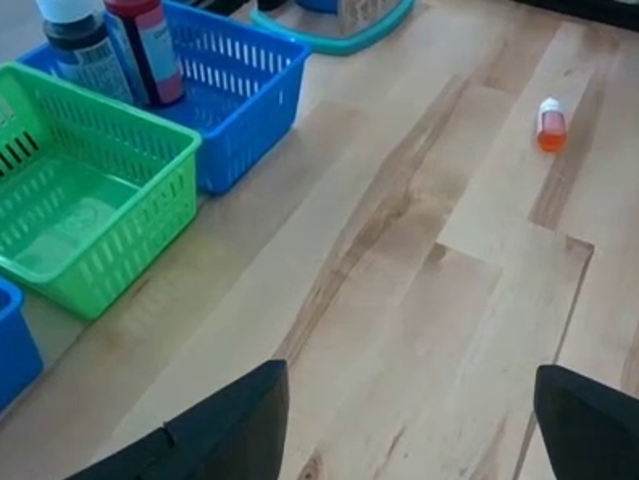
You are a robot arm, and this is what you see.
The fingertips would come level with the tiny orange-capped bottle near (549, 115) after a forward move of 11.4 inches.
For the fingers to line up with the tiny orange-capped bottle near (549, 115), the hand should shift 4.6 inches to the right.
To face the tiny orange-capped bottle near (549, 115) head-on, the arm should shift in its camera frame up.
